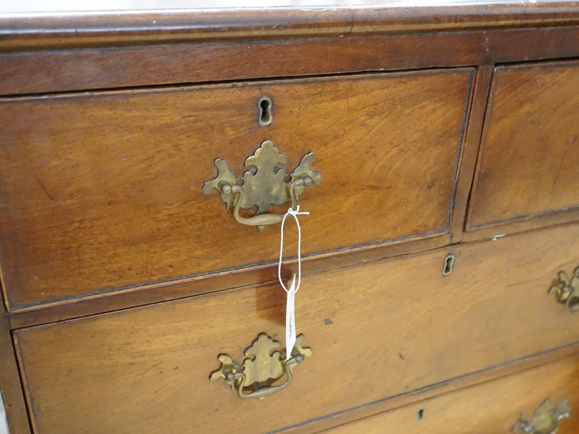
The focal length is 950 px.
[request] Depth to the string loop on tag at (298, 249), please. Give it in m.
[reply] ~0.812 m
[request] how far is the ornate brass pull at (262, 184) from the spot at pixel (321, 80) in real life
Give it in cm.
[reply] ~9.5 cm
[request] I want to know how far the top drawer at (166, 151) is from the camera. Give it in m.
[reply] ~0.720 m
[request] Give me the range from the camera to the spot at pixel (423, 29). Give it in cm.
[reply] ~75.5 cm
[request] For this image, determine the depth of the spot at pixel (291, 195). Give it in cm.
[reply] ~77.5 cm
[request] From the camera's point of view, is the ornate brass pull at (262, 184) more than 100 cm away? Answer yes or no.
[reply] No
